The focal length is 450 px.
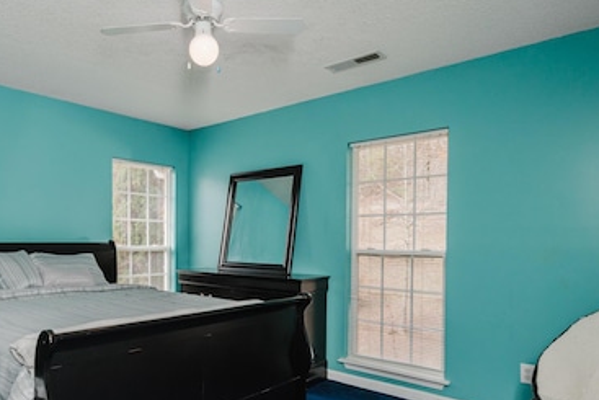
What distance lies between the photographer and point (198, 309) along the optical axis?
2.23 meters

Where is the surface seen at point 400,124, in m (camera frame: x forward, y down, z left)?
(3.78, -0.56, -0.75)

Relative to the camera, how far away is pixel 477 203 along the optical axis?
135 inches

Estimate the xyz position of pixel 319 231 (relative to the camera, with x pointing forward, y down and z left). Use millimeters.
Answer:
(4135, 297, -150)

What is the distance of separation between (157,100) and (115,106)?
49 centimetres

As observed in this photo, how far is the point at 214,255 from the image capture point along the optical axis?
4879 millimetres

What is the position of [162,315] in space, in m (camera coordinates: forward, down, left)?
(1.94, 0.53, 0.63)

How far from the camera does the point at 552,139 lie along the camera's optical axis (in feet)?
10.5

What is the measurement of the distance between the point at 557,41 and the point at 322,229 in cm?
204

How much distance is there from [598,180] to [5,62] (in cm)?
394

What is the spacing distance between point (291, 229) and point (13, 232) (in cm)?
244

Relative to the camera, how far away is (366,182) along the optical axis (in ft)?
13.2

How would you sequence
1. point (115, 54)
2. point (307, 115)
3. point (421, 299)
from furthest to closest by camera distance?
1. point (307, 115)
2. point (421, 299)
3. point (115, 54)

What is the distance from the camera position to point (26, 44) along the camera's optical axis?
9.28ft

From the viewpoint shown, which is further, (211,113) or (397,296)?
(211,113)

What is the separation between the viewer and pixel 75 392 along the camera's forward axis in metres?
1.55

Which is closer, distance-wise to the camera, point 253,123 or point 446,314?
point 446,314

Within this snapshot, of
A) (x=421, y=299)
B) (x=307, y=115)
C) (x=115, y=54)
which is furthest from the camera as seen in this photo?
(x=307, y=115)

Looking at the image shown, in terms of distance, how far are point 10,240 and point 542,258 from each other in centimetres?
399

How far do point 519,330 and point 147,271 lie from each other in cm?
348

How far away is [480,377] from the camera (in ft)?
10.7

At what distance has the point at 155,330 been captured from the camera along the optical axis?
1879mm

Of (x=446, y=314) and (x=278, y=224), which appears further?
(x=278, y=224)
